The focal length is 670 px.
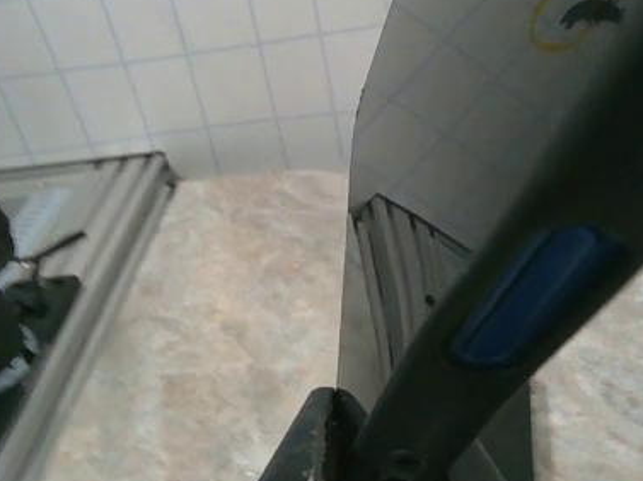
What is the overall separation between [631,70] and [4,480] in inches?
19.35

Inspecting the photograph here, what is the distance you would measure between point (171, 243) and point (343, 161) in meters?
0.224

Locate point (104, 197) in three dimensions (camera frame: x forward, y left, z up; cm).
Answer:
(71.4, 22.6, 4.7)

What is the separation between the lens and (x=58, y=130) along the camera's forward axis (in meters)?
0.762

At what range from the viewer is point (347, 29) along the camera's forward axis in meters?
0.661

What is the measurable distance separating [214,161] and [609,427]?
0.517 meters

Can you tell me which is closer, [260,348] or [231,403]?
[231,403]

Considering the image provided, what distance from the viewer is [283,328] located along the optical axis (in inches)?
20.16

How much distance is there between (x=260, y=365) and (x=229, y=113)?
0.339 m

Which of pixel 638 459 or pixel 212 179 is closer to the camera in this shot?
pixel 638 459

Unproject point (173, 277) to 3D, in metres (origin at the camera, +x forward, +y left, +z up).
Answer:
(0.587, 0.126, -0.030)

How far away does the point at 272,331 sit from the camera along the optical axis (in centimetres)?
51.1

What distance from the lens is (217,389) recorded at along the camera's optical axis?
47.6 cm

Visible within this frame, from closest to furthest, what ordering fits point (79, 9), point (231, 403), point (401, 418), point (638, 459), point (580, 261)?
point (580, 261) → point (401, 418) → point (638, 459) → point (231, 403) → point (79, 9)

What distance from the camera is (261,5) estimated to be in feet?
2.143

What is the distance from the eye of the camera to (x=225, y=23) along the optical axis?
668 millimetres

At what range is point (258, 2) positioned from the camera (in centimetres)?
65.1
